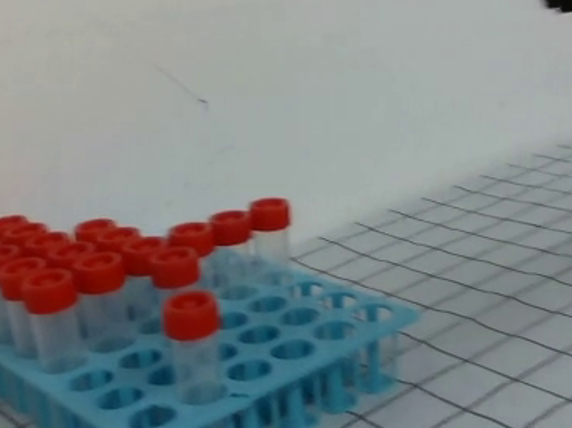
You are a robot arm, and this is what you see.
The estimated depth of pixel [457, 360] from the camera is 619 mm.
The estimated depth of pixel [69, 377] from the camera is 543 mm.
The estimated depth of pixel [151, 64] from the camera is 756 mm.
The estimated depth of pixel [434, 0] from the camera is 958 mm.
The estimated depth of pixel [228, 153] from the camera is 824 mm.
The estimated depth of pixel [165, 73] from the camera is 766 mm.
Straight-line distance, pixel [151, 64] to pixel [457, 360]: 335 mm.
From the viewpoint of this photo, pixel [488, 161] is 1071 mm away.
